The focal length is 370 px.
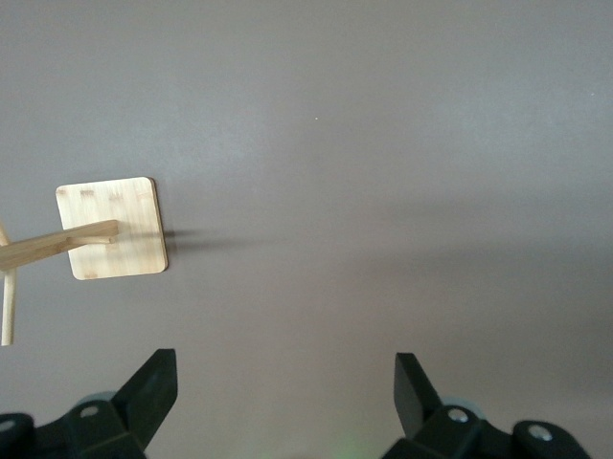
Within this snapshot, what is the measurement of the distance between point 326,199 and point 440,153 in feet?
0.647

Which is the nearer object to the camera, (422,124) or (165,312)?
(422,124)

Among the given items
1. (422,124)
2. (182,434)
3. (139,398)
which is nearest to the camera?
(139,398)

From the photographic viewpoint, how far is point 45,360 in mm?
661

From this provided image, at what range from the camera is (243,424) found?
0.681 meters

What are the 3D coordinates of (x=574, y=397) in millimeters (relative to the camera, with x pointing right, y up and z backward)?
(479, -297, -666)

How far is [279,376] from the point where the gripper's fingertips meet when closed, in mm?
537

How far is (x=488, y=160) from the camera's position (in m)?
0.596

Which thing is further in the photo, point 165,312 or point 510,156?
point 165,312

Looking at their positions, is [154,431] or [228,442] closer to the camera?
[154,431]

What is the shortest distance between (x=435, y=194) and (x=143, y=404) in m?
0.563

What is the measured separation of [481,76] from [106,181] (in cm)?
61.9

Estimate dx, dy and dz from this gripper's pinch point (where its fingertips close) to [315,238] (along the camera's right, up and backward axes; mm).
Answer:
(21, 54, -456)

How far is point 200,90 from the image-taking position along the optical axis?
0.581 metres

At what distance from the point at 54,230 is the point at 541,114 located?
82.1cm

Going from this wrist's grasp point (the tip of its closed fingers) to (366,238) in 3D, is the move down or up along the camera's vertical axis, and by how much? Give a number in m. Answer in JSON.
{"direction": "up", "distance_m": 0.054}

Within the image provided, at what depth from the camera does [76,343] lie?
0.656 metres

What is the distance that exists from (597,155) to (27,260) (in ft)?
2.667

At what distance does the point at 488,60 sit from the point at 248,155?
1.323 ft

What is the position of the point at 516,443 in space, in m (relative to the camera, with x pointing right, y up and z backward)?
(0.054, -0.055, -0.096)

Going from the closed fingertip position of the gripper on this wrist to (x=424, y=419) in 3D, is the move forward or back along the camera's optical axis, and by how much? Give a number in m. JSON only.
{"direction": "back", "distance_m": 0.050}

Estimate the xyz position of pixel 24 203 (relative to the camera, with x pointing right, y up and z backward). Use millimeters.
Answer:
(-475, 51, -613)

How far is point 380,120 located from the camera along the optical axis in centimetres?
58.7

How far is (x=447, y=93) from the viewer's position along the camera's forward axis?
579 millimetres

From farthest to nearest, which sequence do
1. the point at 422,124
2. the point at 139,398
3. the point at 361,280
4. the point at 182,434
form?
1. the point at 182,434
2. the point at 361,280
3. the point at 422,124
4. the point at 139,398

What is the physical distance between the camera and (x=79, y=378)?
0.667m

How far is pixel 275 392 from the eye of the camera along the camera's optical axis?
0.669 m
